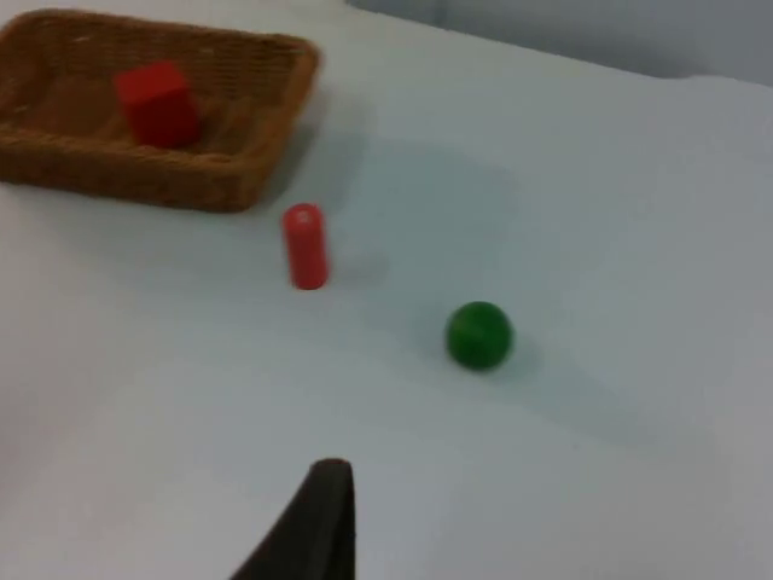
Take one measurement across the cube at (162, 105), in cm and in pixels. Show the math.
True size ~ 5.3 cm
Edges: (126, 118), (191, 96)
Size in pixels = sqrt((191 - 126)**2 + (118 - 96)**2) = 69 px
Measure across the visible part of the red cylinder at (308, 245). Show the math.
True size ~ 2.6 cm
Edges: (287, 248), (325, 244)
Size in pixels = sqrt((325 - 287)**2 + (248 - 244)**2) = 38 px
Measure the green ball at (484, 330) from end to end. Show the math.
True size ~ 4.3 cm
Edges: (455, 360), (503, 312)
Size in pixels = sqrt((503 - 455)**2 + (360 - 312)**2) = 68 px
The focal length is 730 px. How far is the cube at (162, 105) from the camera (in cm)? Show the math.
Depth = focal length * true size / size in pixels = 730 * 5.3 / 69 = 56.1 cm
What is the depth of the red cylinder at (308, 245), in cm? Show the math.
Depth = focal length * true size / size in pixels = 730 * 2.6 / 38 = 49.9 cm
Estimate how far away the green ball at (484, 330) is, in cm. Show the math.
Depth = focal length * true size / size in pixels = 730 * 4.3 / 68 = 46.2 cm
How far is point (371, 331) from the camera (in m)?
0.506
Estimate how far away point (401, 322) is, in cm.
51.1
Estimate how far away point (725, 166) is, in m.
0.615
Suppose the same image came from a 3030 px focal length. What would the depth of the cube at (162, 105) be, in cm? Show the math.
Depth = focal length * true size / size in pixels = 3030 * 5.3 / 69 = 232.7 cm
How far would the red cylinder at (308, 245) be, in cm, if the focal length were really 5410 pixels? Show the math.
Depth = focal length * true size / size in pixels = 5410 * 2.6 / 38 = 370.2 cm
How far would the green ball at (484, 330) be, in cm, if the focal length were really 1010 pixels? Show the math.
Depth = focal length * true size / size in pixels = 1010 * 4.3 / 68 = 63.9 cm
